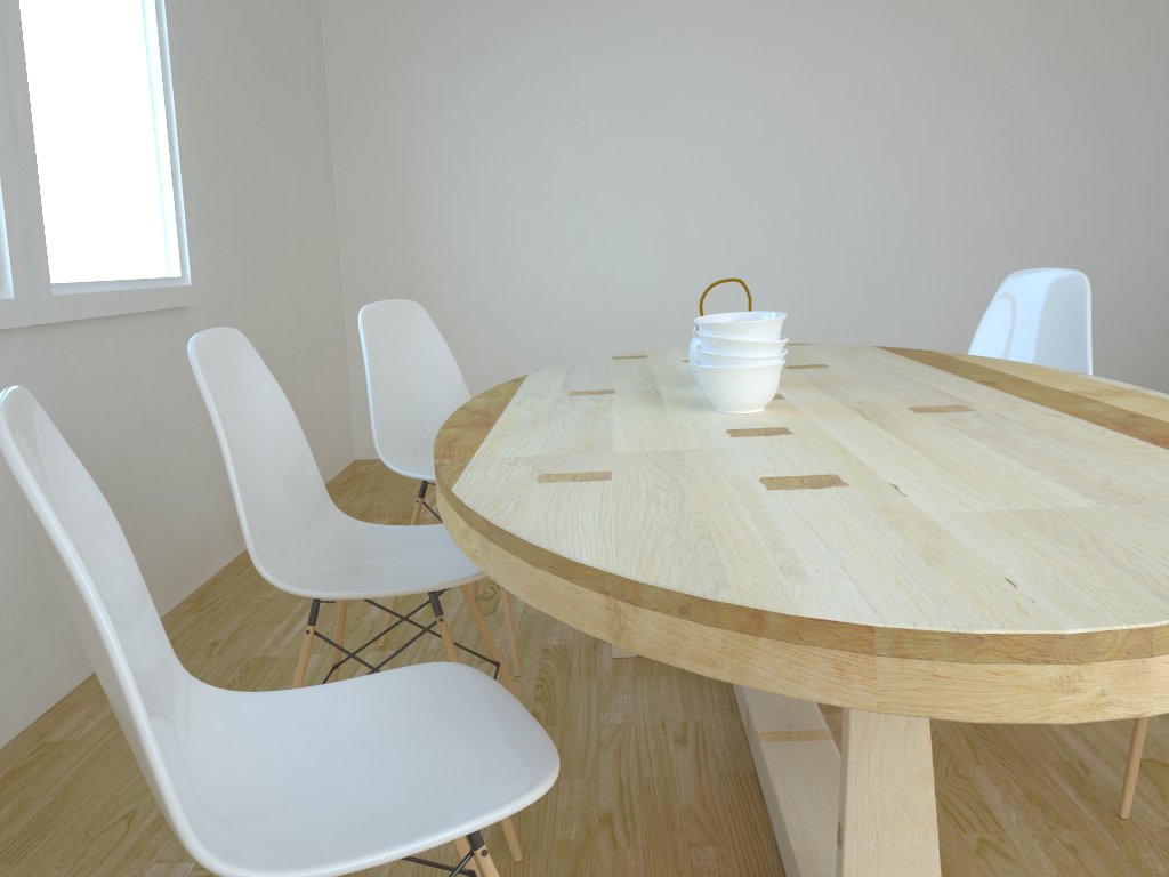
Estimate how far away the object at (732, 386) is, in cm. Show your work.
Endpoints: (692, 369), (783, 366)
True size ≈ 15.2 cm
Size in the image = √((783 − 692)² + (369 − 366)²) = 91 px
Focal length ≈ 1010 px
Distance from the camera = focal length × true size ÷ size in the image = 1010 × 15.2 ÷ 91 = 168.7 cm
